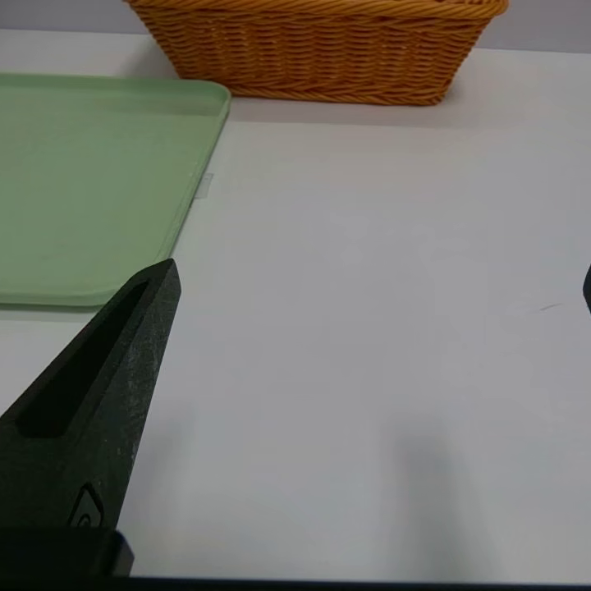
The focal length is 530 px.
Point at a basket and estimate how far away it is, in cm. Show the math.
Location: (375, 52)
Opposite edges: (165, 52), (468, 52)
Span in pixels = 468 - 165 = 303 px
Actual span ~ 24.1 cm
Depth = focal length * actual span / span in pixels = 530 * 24.1 / 303 = 42.2 cm
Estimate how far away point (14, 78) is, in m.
0.443
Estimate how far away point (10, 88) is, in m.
0.444
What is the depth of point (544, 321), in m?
0.267
